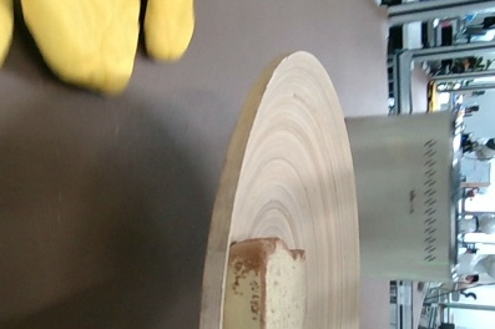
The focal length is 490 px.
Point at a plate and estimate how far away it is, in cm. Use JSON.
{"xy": [314, 163], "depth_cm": 31.3}
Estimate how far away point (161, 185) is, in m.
0.322
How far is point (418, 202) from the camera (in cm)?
66.9
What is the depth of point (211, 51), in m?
0.387
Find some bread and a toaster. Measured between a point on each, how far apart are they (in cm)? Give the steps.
Bread: pixel (283, 313), depth: about 21.7 cm
Toaster: pixel (408, 202), depth: about 67.4 cm
Offset in the image plane: about 22.8 cm
Depth offset = 67.4 - 21.7 = 45.7 cm
Total distance = sqrt(offset in the image plane^2 + depth offset^2) = sqrt(22.8^2 + 45.7^2) = 51.1 cm
